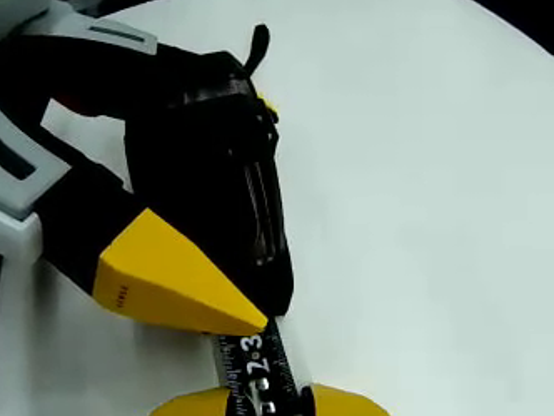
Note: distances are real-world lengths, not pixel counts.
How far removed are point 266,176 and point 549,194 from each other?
188 mm

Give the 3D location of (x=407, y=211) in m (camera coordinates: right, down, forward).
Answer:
(0.067, 0.002, 0.172)

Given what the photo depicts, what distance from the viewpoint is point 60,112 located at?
249mm

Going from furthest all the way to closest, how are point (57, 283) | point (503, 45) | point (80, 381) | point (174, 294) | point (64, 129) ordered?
1. point (503, 45)
2. point (64, 129)
3. point (57, 283)
4. point (80, 381)
5. point (174, 294)

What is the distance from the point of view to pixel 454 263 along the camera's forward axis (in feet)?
0.503

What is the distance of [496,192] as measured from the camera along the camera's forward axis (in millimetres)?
177

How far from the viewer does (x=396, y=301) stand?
0.473ft

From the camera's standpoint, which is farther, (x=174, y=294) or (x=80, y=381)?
(x=80, y=381)

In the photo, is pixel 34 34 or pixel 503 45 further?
pixel 503 45

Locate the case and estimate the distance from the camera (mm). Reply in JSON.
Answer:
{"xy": [216, 172], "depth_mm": 106}

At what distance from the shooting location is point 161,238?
0.089m

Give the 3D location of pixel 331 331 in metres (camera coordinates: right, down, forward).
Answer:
(0.022, 0.051, 0.138)

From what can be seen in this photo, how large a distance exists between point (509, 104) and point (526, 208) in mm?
107

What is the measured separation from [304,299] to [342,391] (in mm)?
54

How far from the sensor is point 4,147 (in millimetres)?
75

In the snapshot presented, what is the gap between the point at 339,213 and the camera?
17.3cm

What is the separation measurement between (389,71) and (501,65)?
129 millimetres

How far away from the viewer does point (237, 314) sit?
3.63 inches
